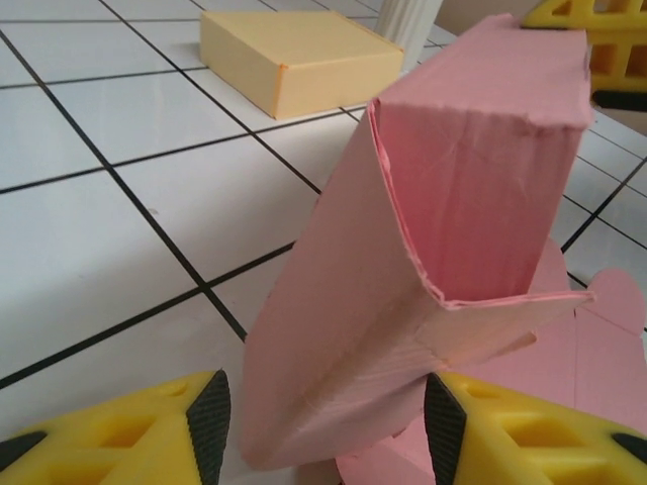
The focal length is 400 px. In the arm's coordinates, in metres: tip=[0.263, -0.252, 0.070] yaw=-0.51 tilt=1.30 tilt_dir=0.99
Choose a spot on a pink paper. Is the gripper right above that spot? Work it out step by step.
Pink paper: pixel (402, 283)
Spot straight below the gripper: (327, 390)
Gap right in the picture ≈ 0.001 m
Gap up in the picture ≈ -0.003 m
Picture right, in the arm's axes = (cos(yaw), sin(yaw)) = (cos(-0.51), sin(-0.51)) = (0.873, -0.488)
Picture up, in the arm's axes = (-sin(yaw), cos(yaw)) = (0.488, 0.873)
Move = gap right * picture right + gap up * picture up = 0.001 * (0.873, -0.488) + (-0.003) * (0.488, 0.873) = (-0.001, -0.003) m
Target = tip + move = (0.263, -0.252) + (-0.001, -0.003) = (0.262, -0.255) m
Length of the move = sqrt((-0.001)^2 + (-0.003)^2) = 0.003 m
Lined up (within 0.02 m)? 0.003 < 0.02, so yes
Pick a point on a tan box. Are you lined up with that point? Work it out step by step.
Tan box: pixel (297, 63)
Spot straight below the gripper: (327, 390)
Gap right in the picture ≈ -0.017 m
Gap up in the picture ≈ 0.255 m
Picture right, in the arm's axes = (cos(yaw), sin(yaw)) = (cos(-0.51), sin(-0.51)) = (0.873, -0.488)
Picture up, in the arm's axes = (-sin(yaw), cos(yaw)) = (0.488, 0.873)
Move = gap right * picture right + gap up * picture up = -0.017 * (0.873, -0.488) + 0.255 * (0.488, 0.873) = (0.110, 0.231) m
Target = tip + move = (0.263, -0.252) + (0.110, 0.231) = (0.373, -0.021) m
Length of the move = sqrt(0.110^2 + 0.231^2) = 0.256 m
Lined up (within 0.02 m)? 0.256 >= 0.02, so no
